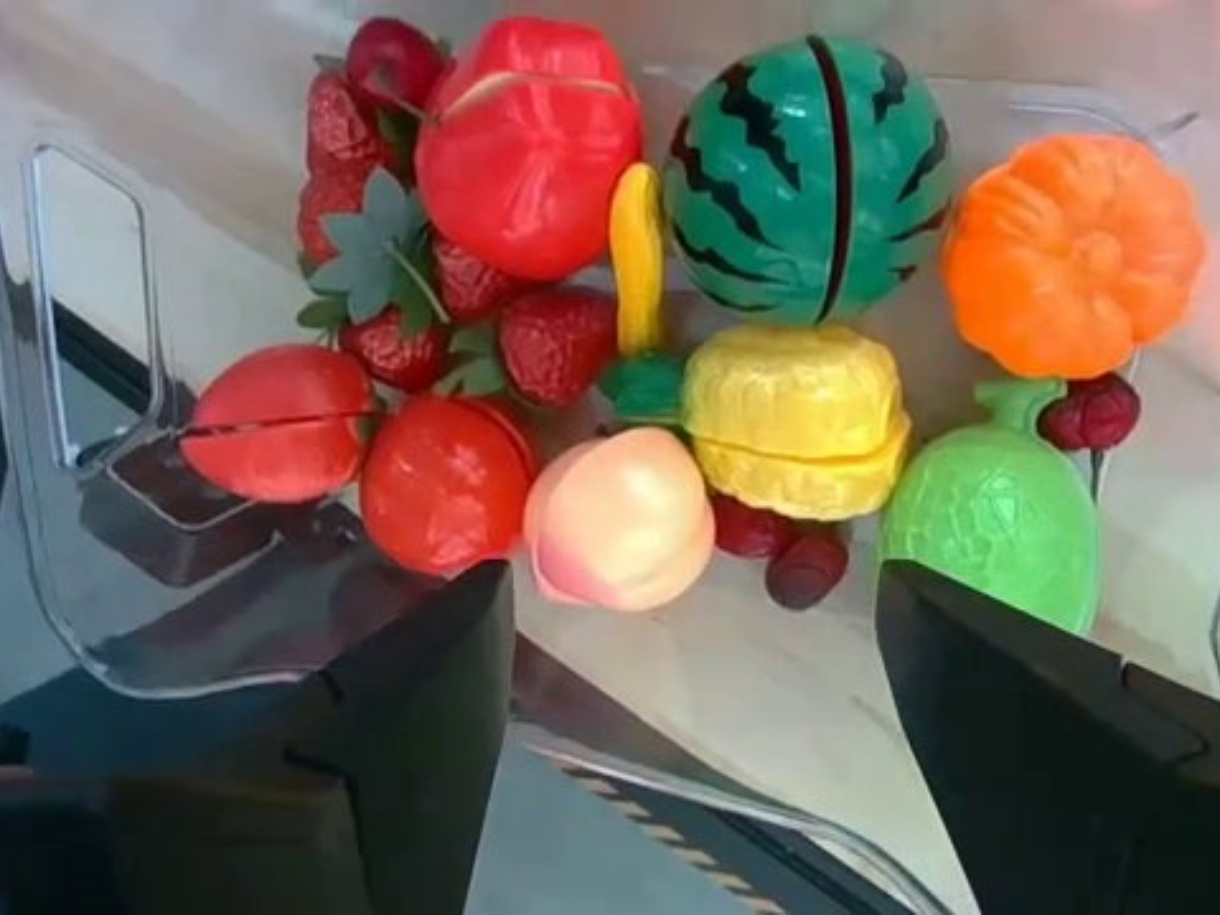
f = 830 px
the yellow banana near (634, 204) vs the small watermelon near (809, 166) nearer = The small watermelon
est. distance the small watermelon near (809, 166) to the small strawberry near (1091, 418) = 4 in
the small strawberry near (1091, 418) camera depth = 7 in
